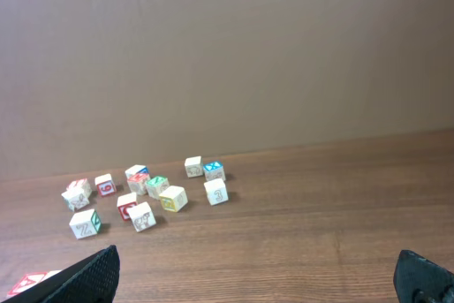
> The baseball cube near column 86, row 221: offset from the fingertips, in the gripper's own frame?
25.9 cm to the left, 19.3 cm down and 27.7 cm forward
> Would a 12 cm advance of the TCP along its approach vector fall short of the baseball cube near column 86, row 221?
Yes
